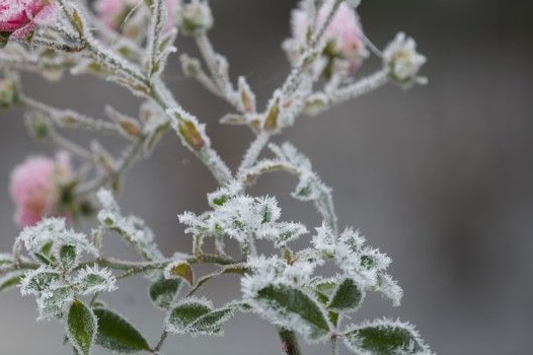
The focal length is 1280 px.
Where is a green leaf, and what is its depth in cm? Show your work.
Position in the image: (293, 309)
Edge pixels: (257, 291), (329, 330)
Apparent size = √((329 − 257)² + (330 − 291)²) = 82 px
Actual size ≈ 2.1 cm
Depth = focal length × actual size / apparent size = 1280 × 2.1 / 82 = 32.8 cm
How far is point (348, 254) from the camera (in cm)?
34.1
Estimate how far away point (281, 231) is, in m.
0.35
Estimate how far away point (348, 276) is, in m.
0.34
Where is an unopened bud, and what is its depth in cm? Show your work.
Position in the image: (403, 61)
Edge pixels: (396, 36), (410, 85)
Apparent size = √((410 − 396)² + (85 − 36)²) = 51 px
Actual size ≈ 1.8 cm
Depth = focal length × actual size / apparent size = 1280 × 1.8 / 51 = 45.2 cm
